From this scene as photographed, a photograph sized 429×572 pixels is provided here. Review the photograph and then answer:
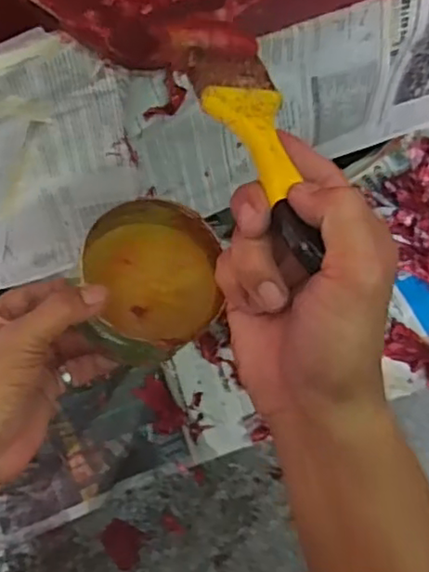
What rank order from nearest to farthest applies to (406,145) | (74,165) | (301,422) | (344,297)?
1. (344,297)
2. (301,422)
3. (74,165)
4. (406,145)

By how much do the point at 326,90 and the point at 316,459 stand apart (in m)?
0.378

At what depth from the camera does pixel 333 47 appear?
525mm

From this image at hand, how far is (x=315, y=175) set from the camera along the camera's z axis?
0.313 metres

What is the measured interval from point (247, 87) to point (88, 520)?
528mm

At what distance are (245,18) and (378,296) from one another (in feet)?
0.918

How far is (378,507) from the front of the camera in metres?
0.283

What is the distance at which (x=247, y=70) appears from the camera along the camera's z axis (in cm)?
34.4

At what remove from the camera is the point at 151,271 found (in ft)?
1.411

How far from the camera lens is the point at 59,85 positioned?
38.9 centimetres

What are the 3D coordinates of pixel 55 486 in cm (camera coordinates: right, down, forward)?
(-17.7, 21.9, 68.5)

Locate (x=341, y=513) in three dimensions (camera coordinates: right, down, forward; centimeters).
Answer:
(5.6, 10.1, 28.9)

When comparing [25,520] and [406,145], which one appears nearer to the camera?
[25,520]

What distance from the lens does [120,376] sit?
727mm

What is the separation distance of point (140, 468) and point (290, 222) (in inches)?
19.86

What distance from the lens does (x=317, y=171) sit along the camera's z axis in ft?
1.028

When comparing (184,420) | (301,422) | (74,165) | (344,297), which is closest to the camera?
(344,297)

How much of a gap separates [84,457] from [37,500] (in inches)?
2.85

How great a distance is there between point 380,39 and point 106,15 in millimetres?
281

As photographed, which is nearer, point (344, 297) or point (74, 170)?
point (344, 297)

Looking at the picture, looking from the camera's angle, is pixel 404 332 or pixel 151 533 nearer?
pixel 151 533

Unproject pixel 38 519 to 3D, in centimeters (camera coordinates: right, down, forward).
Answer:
(-19.6, 25.7, 68.7)

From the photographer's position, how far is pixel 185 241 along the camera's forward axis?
0.424 m
